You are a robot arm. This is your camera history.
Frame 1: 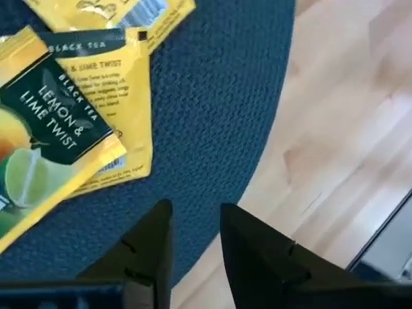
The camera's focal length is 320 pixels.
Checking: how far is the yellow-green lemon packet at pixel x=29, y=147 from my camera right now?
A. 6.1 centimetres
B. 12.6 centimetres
B
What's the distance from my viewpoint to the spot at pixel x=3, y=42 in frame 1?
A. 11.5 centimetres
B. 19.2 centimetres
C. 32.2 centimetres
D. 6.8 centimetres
A
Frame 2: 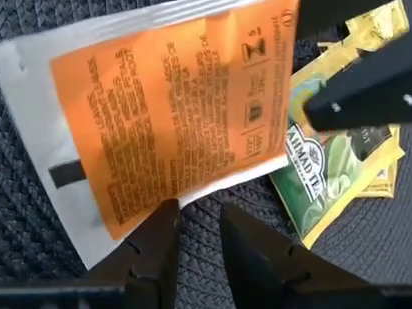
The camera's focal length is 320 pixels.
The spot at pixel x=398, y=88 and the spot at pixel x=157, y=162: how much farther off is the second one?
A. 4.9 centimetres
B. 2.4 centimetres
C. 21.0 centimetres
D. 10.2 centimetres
B
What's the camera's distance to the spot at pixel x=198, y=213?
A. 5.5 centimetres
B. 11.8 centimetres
B
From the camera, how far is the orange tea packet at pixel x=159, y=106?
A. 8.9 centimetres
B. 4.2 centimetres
A
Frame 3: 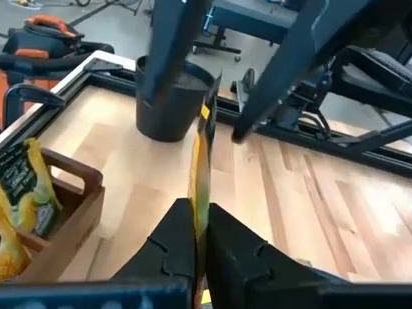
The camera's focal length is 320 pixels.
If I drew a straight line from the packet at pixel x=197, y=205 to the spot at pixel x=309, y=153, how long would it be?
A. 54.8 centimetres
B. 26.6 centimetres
A
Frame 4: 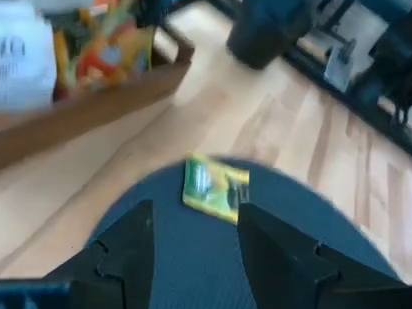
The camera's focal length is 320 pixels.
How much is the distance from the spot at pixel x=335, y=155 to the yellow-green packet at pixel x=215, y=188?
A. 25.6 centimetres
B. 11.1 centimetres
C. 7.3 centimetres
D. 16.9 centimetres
A
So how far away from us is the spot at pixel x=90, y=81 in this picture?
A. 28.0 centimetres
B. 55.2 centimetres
A
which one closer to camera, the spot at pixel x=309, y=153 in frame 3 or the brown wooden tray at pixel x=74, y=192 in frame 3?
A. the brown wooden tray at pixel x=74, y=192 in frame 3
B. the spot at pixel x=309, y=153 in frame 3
A
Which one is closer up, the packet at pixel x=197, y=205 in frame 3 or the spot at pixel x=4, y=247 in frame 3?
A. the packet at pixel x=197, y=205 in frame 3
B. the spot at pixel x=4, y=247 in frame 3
A
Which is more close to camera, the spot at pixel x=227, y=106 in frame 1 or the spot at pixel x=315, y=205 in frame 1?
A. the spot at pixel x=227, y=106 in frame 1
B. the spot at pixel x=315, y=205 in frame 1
A
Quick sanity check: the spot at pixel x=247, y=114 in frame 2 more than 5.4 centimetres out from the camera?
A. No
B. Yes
B
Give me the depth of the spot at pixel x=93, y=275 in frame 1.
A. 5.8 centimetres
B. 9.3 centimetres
A
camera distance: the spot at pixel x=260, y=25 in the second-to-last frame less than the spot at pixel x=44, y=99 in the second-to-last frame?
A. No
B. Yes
A
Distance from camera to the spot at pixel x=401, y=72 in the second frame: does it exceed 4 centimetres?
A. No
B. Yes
B
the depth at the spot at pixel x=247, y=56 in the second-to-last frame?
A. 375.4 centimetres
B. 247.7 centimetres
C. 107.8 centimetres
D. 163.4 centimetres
A
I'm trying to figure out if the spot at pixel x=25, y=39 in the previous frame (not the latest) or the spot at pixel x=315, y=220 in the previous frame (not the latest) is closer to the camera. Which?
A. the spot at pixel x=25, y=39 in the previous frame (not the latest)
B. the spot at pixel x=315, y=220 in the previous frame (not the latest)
B
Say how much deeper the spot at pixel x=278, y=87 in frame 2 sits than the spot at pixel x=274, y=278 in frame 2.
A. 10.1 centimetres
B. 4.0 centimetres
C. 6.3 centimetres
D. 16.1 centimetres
B
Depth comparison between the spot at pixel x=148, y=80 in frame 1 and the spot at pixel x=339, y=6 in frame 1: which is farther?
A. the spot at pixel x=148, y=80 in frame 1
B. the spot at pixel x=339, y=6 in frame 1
B
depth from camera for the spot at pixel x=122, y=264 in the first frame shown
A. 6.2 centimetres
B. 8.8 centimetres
A
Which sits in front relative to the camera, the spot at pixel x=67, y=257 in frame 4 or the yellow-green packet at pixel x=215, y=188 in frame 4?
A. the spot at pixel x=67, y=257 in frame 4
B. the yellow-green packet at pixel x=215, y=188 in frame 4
A
